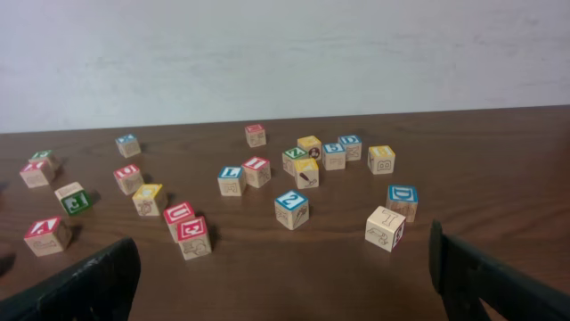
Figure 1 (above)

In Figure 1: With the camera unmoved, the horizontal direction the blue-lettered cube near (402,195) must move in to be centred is left.
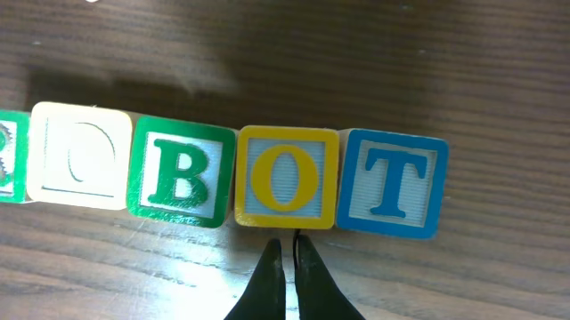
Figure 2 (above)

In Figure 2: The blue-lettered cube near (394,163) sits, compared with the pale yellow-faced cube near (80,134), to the right in the photo.
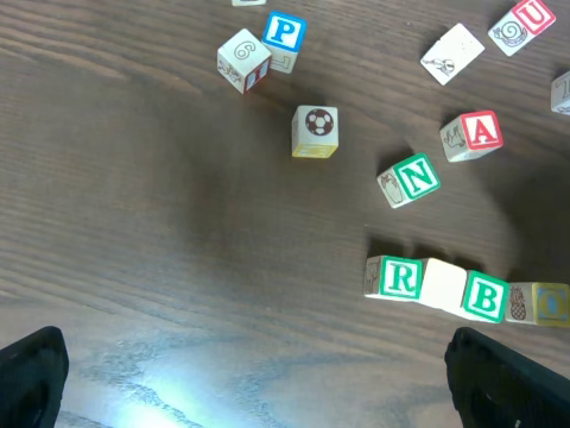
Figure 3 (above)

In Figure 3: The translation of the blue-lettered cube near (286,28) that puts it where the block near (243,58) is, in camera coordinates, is 3.3 cm left, 2.6 cm down and 0.8 cm back.
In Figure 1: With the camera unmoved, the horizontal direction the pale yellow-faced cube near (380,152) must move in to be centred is left.
